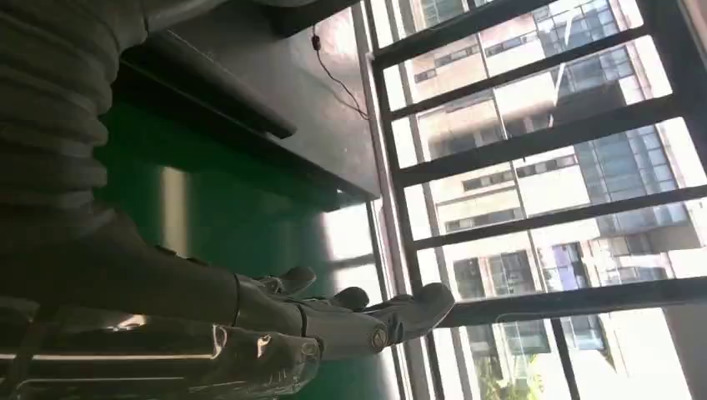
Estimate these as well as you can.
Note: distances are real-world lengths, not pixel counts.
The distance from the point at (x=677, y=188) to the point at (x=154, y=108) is 3.01m.
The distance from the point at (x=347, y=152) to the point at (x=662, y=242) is 2.58m.
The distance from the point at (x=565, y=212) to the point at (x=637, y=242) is 0.45m.
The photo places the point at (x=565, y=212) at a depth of 2.58m.
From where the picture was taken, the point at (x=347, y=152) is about 0.71m away.
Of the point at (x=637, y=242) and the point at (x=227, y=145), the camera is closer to the point at (x=227, y=145).
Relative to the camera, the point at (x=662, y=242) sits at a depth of 2.30m.
